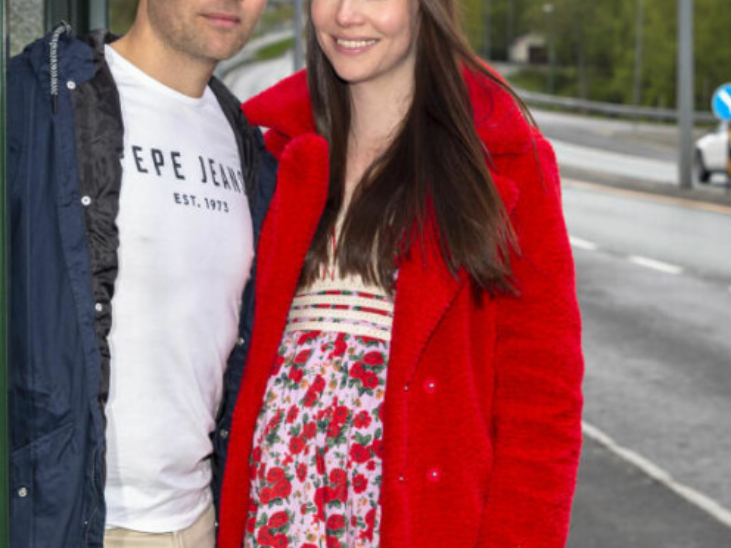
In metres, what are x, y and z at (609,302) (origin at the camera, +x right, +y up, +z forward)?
(2.15, -0.25, 15.03)

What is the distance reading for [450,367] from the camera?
7.93 ft

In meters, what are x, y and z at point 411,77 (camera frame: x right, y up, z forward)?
(0.07, 0.30, 2.63)

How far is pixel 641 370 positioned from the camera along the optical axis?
11454mm

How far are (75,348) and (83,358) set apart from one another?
2 centimetres

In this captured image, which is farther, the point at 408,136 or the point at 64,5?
the point at 64,5

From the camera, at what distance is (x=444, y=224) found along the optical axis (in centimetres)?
243

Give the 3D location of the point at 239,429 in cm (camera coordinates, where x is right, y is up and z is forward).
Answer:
(-18, -22, 248)

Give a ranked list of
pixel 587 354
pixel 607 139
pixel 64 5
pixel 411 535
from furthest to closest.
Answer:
pixel 607 139, pixel 587 354, pixel 64 5, pixel 411 535

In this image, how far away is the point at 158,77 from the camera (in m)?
2.69

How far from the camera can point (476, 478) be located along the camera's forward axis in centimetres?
242

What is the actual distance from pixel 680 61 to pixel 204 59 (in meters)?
29.4

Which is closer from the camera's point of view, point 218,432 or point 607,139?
point 218,432

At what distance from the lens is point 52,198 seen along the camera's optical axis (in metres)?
2.41

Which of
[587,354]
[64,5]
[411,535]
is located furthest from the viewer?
[587,354]

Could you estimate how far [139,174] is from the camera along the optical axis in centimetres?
252

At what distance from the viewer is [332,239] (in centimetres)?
255

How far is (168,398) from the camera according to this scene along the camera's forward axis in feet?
8.26

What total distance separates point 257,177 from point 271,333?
0.39m

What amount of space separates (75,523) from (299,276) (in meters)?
0.48

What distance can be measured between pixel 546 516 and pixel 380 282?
41 centimetres

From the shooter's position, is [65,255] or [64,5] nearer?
[65,255]

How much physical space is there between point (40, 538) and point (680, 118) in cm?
2976
